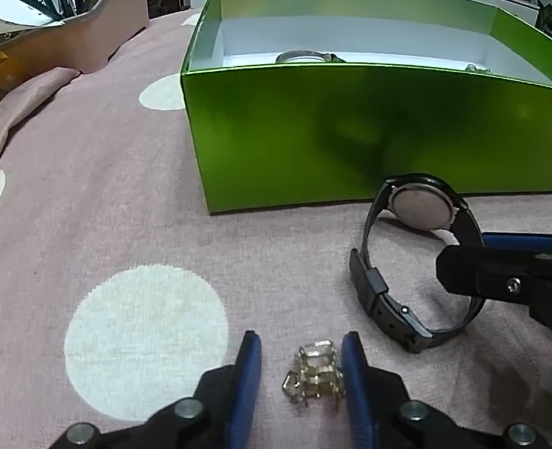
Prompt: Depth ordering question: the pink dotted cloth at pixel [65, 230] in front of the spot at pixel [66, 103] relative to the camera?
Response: Yep

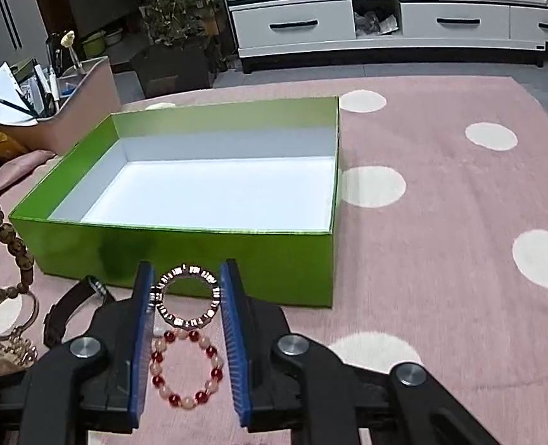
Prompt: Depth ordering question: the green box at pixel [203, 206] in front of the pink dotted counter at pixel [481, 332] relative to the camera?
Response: Nope

